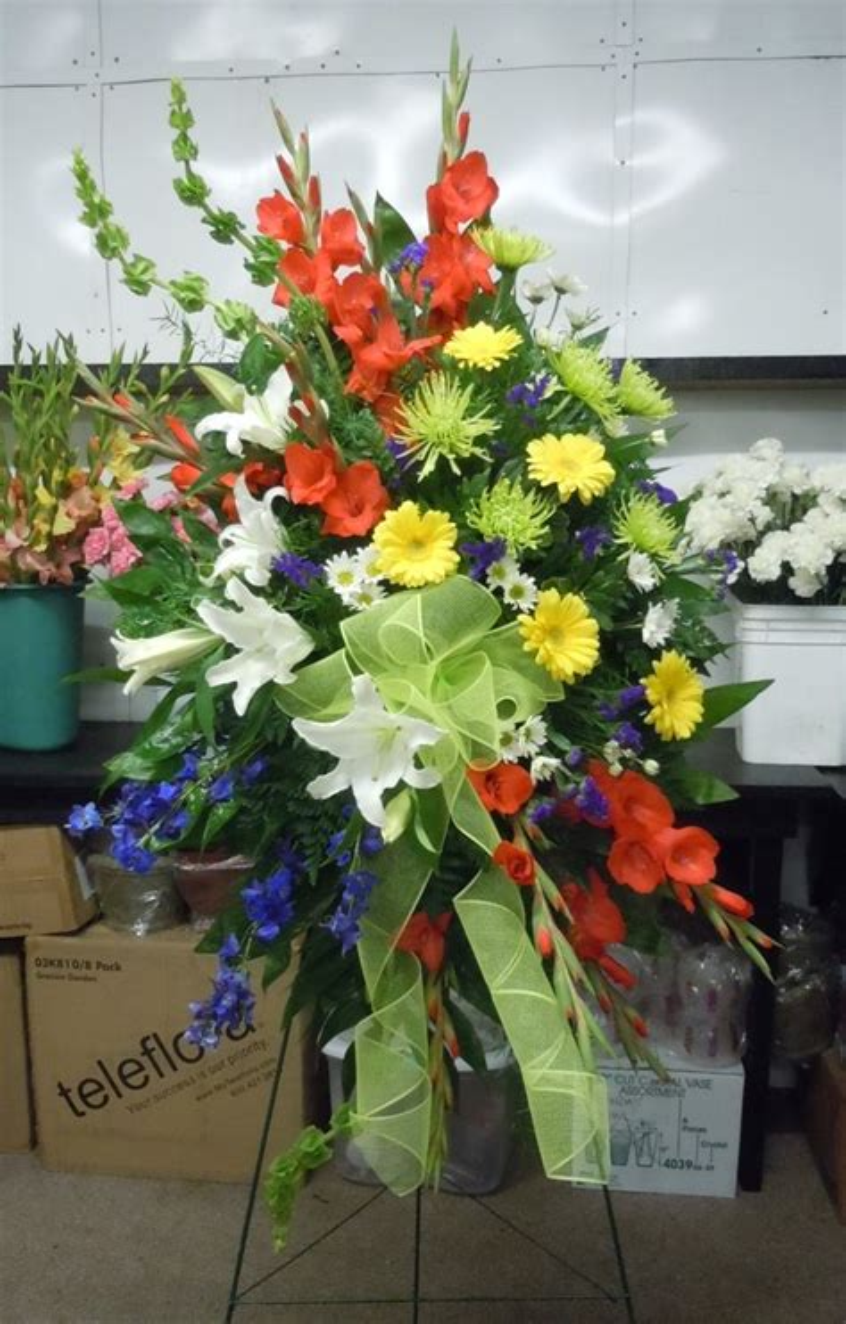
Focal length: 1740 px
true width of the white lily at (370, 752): 0.16 meters.
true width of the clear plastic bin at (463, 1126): 0.28 meters.
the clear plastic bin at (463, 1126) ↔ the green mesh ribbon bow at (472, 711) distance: 1.00 meters.
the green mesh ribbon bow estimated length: 0.64 meters.
